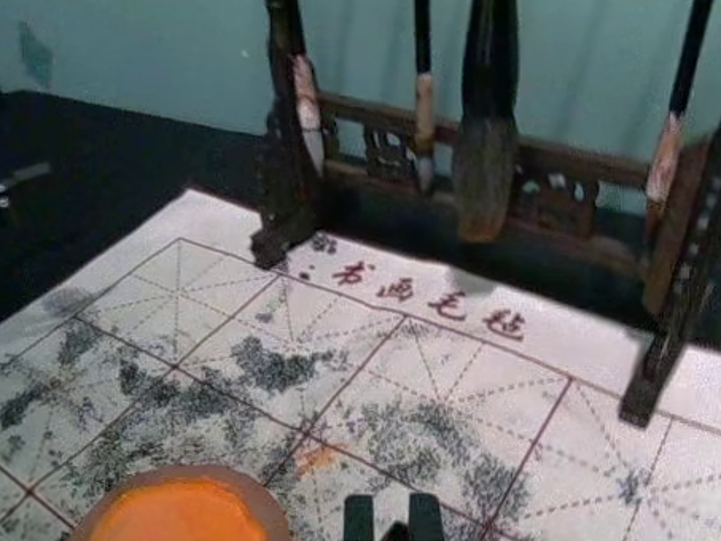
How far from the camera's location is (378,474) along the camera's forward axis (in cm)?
28.6

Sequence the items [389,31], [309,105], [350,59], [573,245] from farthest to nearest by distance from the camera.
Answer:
1. [350,59]
2. [389,31]
3. [309,105]
4. [573,245]

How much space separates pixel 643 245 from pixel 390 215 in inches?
7.83

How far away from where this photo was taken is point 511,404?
1.012 feet

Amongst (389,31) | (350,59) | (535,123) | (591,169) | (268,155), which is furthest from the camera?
(350,59)

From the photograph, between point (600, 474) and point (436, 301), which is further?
point (436, 301)

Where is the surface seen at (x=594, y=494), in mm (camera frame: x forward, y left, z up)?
(266, -102, -97)

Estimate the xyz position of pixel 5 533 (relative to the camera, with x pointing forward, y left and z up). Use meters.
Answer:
(0.285, 0.167, -0.124)

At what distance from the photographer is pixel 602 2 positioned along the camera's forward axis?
1.232ft

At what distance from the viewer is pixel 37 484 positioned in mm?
303

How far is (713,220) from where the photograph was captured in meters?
0.258

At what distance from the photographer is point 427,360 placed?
33.9 centimetres

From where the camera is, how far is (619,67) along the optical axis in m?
0.389

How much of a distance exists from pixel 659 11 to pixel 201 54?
1.266ft

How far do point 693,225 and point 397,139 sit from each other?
172mm

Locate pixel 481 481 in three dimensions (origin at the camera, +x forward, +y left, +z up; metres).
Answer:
(0.278, -0.055, -0.096)

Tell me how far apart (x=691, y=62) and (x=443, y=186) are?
0.159 metres

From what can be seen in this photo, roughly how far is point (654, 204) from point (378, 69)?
0.900 ft

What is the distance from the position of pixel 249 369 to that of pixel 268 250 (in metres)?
0.096

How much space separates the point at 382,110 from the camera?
13.97 inches

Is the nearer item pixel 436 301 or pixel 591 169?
pixel 591 169

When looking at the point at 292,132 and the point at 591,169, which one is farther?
the point at 292,132

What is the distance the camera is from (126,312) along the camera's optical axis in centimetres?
40.6
